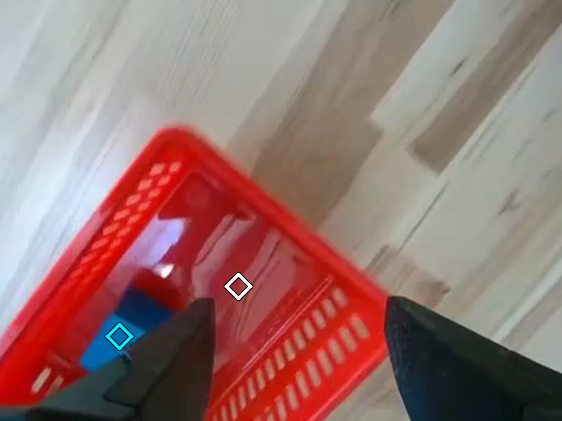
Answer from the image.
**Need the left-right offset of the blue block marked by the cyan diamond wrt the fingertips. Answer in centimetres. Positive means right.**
-7

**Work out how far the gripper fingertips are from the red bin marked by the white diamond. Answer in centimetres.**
10

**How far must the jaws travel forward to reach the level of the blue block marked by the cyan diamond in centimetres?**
6

